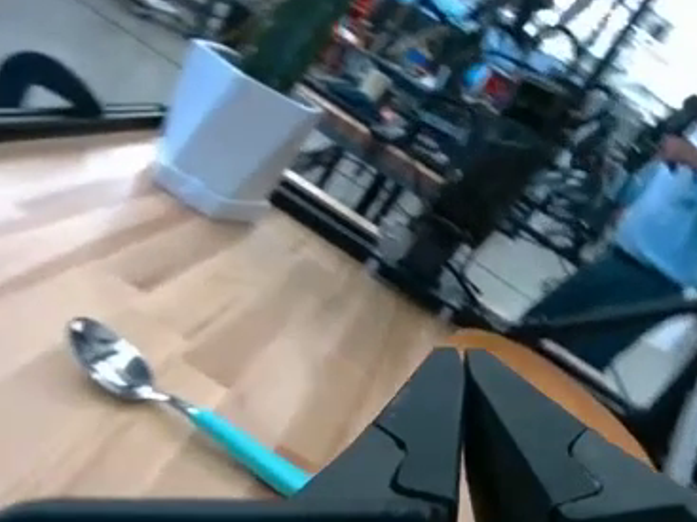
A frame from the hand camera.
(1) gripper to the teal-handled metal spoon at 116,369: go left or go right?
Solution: left
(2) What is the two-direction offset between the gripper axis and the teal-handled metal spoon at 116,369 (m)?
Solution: left 0.180 m, then down 0.114 m
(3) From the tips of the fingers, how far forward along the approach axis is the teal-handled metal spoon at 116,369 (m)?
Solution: ~0.210 m
